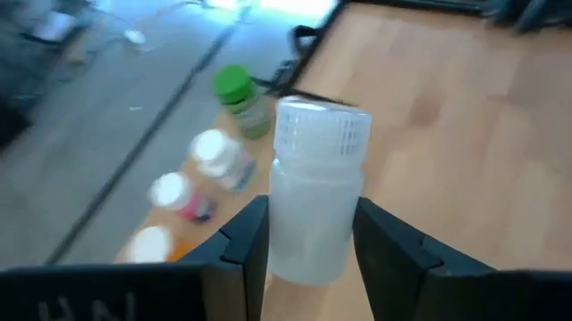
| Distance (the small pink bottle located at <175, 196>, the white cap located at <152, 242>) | 5.0 cm |
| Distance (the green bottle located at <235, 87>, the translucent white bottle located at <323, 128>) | 25.9 cm |
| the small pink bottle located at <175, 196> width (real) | 3.7 cm |
